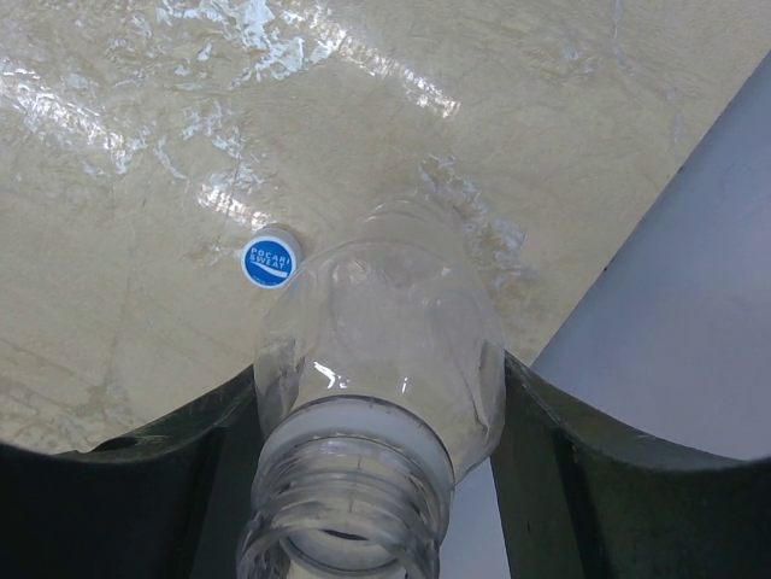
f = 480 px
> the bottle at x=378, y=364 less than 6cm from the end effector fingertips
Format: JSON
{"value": true}
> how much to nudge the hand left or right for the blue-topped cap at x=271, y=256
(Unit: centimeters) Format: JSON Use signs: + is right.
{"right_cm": -6.3}
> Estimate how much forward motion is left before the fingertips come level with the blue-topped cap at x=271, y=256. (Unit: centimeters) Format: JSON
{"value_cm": 9.2}
